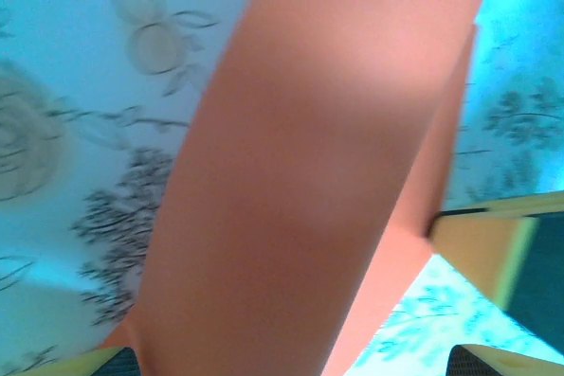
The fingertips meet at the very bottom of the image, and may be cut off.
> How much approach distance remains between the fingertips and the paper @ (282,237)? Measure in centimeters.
That'd be 3 cm.
